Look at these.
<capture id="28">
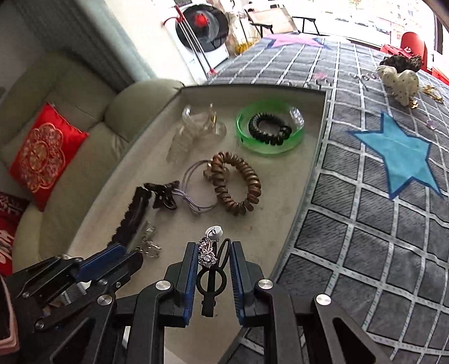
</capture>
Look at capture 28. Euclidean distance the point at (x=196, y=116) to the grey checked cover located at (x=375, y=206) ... 8.1 inches.
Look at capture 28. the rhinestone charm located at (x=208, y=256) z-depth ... 4.9 inches.
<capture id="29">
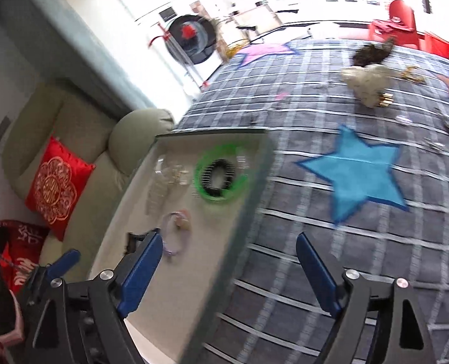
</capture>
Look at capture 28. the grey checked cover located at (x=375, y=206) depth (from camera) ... 5.1 inches.
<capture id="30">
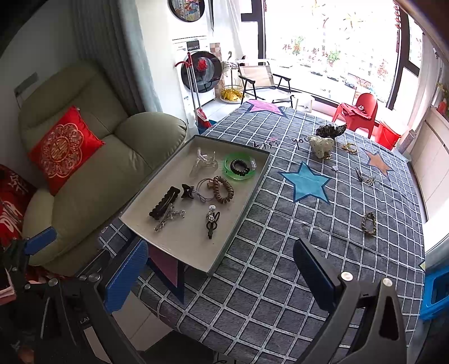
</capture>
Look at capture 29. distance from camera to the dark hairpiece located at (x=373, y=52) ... 8.1 inches.
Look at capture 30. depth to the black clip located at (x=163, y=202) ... 13.7 inches.
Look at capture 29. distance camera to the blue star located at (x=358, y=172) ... 6.8 inches.
